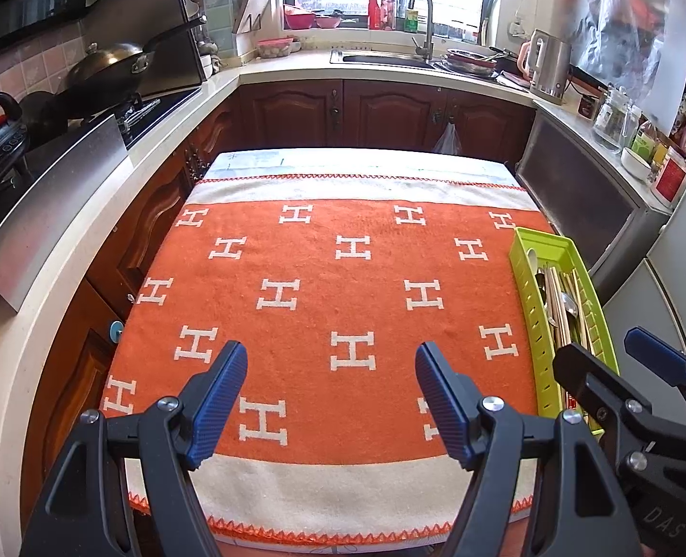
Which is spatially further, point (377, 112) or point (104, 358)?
point (377, 112)

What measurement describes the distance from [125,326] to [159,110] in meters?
0.590

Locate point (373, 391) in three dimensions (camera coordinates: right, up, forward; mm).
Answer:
(31, -113, 278)

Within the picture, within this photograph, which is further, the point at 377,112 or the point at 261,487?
the point at 377,112

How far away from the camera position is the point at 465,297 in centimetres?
35.2

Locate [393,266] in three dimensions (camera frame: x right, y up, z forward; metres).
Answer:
(0.066, 0.016, 0.381)

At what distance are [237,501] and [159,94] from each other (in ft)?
3.581

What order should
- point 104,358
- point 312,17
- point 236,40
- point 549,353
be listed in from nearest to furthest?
1. point 549,353
2. point 104,358
3. point 236,40
4. point 312,17

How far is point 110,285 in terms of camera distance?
353mm

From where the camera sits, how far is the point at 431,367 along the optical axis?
0.338ft

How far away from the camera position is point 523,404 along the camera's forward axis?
26.1 cm

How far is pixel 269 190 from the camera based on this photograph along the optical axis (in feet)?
1.584

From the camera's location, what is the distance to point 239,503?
0.649ft

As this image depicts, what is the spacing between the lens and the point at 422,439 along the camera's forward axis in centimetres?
24.6

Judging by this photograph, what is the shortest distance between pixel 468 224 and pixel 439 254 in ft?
0.317

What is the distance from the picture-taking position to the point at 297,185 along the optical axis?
0.492 metres

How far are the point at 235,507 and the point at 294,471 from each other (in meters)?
0.069

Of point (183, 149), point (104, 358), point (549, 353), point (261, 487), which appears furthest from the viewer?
point (183, 149)

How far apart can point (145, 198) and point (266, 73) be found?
641 mm

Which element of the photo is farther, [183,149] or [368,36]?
[368,36]

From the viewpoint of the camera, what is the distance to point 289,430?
0.249m

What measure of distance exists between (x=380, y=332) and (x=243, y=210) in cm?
29.0

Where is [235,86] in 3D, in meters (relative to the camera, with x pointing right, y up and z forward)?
(-0.340, 0.607, 0.747)
